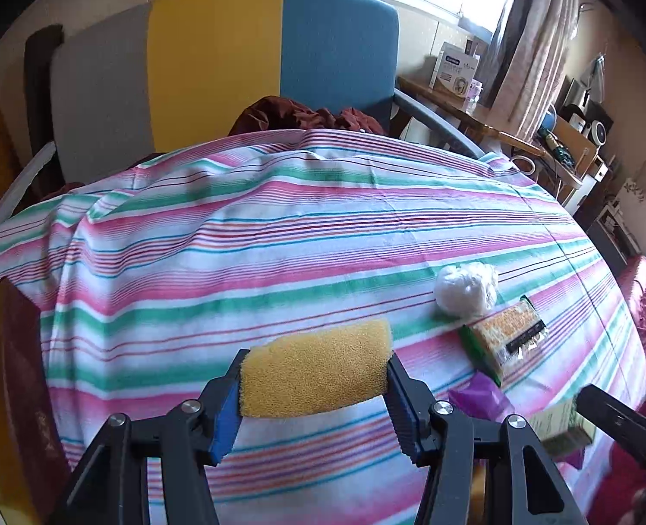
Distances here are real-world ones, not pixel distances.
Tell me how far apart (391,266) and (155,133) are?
2.490 feet

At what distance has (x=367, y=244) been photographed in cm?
24.0

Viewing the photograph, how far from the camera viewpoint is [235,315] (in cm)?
17.4

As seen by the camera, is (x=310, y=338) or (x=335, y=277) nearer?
(x=310, y=338)

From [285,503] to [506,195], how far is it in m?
0.52

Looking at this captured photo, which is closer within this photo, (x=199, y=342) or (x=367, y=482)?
(x=367, y=482)

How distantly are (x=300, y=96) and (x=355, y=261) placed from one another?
665mm

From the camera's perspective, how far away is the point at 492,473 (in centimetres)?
4.9

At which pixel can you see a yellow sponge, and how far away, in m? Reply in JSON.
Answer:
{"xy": [315, 369], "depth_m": 0.093}

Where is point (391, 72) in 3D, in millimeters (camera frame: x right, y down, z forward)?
(222, -618, 675)

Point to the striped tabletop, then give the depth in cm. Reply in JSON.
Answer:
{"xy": [274, 241], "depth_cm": 22.4}

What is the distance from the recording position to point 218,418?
0.06 metres

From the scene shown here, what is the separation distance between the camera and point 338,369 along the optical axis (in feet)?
0.31

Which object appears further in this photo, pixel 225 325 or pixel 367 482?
pixel 225 325

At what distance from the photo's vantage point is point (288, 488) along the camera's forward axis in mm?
108

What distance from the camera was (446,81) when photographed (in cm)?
80.4

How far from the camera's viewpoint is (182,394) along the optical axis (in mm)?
132

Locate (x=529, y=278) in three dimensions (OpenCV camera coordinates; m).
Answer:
(0.258, 0.013, 0.256)

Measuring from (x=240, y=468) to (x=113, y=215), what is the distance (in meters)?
0.27
